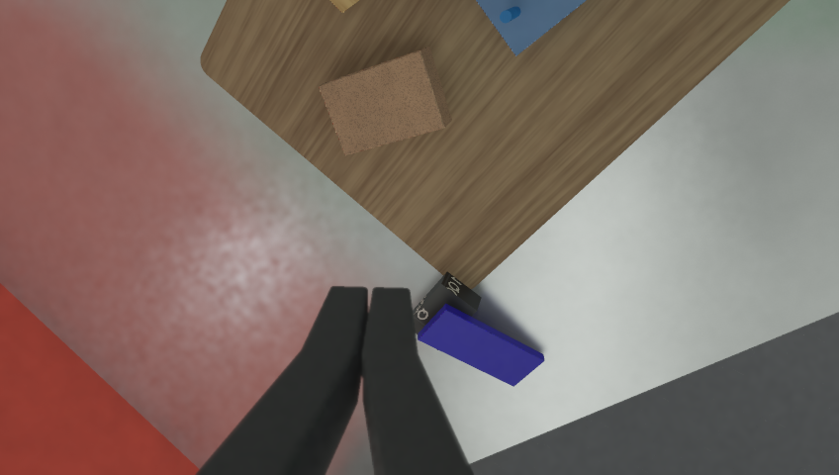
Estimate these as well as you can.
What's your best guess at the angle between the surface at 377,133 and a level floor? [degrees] 0°
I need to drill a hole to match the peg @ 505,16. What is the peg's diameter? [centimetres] 0.7 centimetres
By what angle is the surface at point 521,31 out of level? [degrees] 0°
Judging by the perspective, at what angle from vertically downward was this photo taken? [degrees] 31°
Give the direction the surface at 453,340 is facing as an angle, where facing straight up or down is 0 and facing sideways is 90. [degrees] 16°
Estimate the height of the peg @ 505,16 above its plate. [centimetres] 5.1 centimetres
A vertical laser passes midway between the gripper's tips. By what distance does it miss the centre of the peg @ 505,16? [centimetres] 5.2 centimetres
